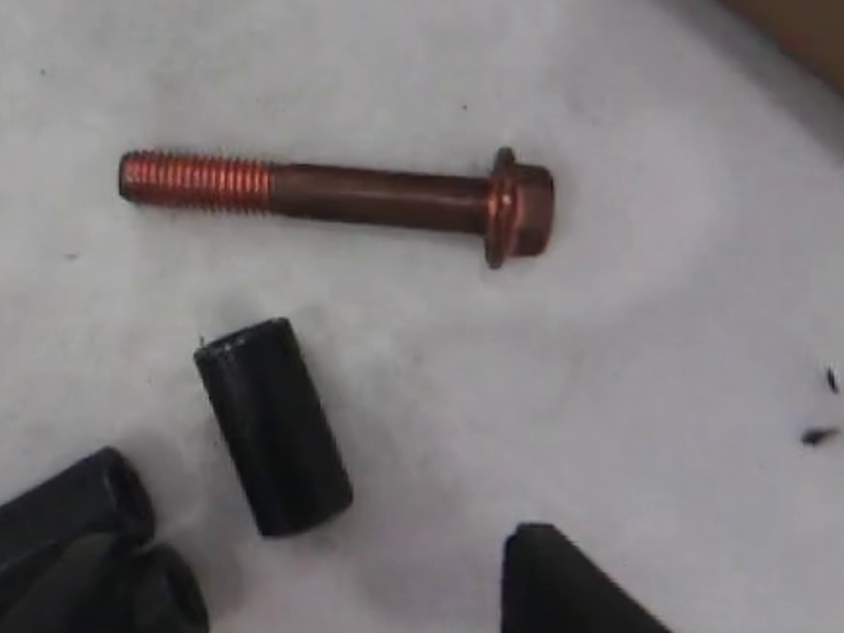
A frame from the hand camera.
- How long is the single black sleeve? Round it. Don't use digits.
- Four centimetres.
- what's the real distance the single black sleeve at (274, 426) to the loose copper bolt at (338, 194)
Round it. Don't use digits.
- Four centimetres.
- What does the single black sleeve measure across? Round it. Don't use digits.
- Two centimetres.
- Along the viewing direction, how far away is the single black sleeve? Round it. Don't use digits.
- Sixteen centimetres.
